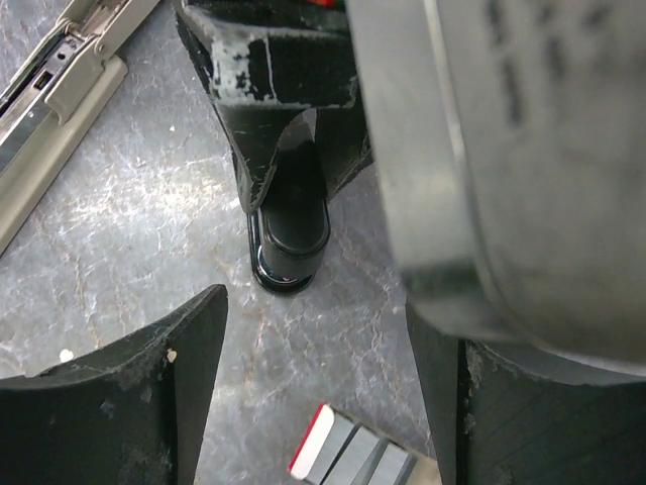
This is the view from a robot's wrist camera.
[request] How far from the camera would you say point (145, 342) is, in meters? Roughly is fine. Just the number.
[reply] 0.09
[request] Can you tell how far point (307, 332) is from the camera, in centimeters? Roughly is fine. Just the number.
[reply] 22
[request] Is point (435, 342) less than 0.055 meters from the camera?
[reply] No.
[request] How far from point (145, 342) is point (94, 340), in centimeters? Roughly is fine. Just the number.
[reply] 14
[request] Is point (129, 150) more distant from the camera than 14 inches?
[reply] No.
